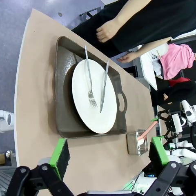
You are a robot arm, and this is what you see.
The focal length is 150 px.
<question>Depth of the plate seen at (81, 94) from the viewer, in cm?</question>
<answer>44.6 centimetres</answer>
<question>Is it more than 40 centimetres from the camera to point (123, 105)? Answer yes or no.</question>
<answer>yes</answer>
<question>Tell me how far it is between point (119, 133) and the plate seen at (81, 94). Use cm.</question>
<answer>23.9 centimetres</answer>
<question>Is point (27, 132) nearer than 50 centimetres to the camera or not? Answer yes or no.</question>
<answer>yes</answer>
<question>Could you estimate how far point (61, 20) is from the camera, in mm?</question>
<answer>1596 millimetres</answer>
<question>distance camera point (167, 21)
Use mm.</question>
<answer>608 millimetres</answer>
